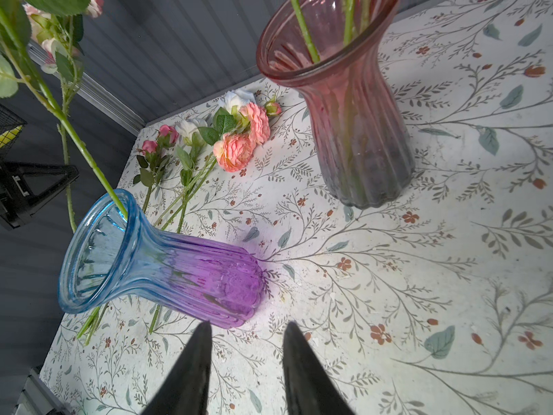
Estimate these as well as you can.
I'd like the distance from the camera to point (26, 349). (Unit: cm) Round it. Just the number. 53
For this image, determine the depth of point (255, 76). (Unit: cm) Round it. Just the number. 59
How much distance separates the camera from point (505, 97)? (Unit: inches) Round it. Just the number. 12
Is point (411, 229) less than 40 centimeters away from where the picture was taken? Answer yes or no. Yes.
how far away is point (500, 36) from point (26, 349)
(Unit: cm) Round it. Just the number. 109
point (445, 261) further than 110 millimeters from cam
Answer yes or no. Yes.
